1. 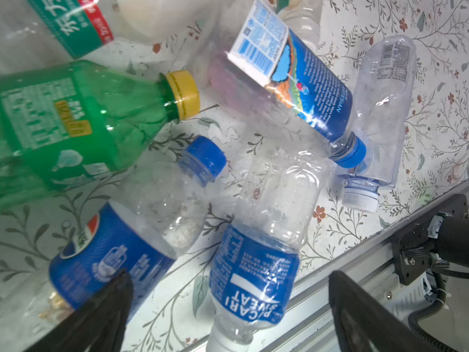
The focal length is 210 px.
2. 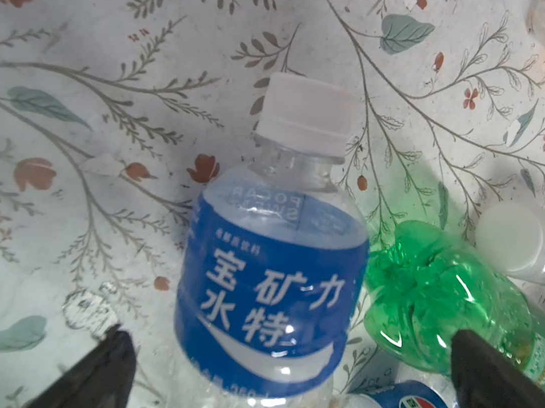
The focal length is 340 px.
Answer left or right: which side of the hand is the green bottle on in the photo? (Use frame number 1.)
left

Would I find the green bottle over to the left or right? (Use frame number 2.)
right

